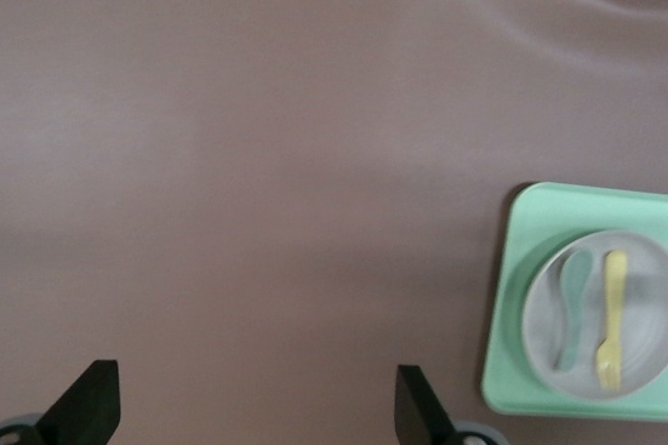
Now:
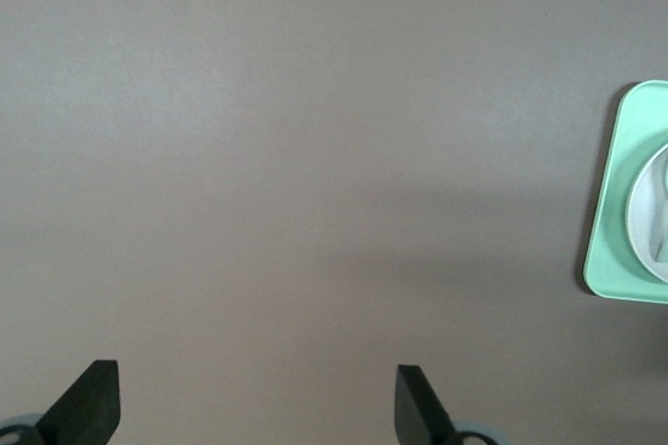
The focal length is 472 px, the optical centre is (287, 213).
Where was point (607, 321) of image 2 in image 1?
[509, 434]
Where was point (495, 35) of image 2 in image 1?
[379, 132]
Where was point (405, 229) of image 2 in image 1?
[287, 345]
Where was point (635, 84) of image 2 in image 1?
[528, 185]
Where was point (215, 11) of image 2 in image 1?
[56, 102]
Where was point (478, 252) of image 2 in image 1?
[369, 367]
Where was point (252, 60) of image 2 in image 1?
[103, 158]
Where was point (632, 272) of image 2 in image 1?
[532, 381]
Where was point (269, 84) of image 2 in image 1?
[124, 185]
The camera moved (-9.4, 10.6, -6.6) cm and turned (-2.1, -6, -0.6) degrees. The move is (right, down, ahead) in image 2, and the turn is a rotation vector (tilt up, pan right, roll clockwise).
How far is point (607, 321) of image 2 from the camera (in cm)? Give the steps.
In image 1: (509, 434)
Lens distortion: small
Corrected for the turn = (509, 434) rotated by (2.1, 6, 0.6) degrees = (566, 428)
Shift in y = 428 - 321 = 107 px
Pixels from centre = 428 - 213 = 215 px
Depth = (focal length * move down - pixels from centre * move ahead) / shift = (472 * 10.6 - 215 * (-6.6)) / 107 = (5003.2 - (-1419)) / 107 = 6422.2 / 107 = 60.0 cm
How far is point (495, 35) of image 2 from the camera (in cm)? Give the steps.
In image 1: (379, 132)
Lens distortion: small
Corrected for the turn = (379, 132) rotated by (2.1, 6, 0.6) degrees = (433, 113)
Shift in y = 113 - 35 = 78 px
Pixels from centre = 113 - 213 = -100 px
Depth = (focal length * move down - pixels from centre * move ahead) / shift = (472 * 10.6 - (-100) * (-6.6)) / 78 = (5003.2 - 660) / 78 = 4343.2 / 78 = 55.7 cm
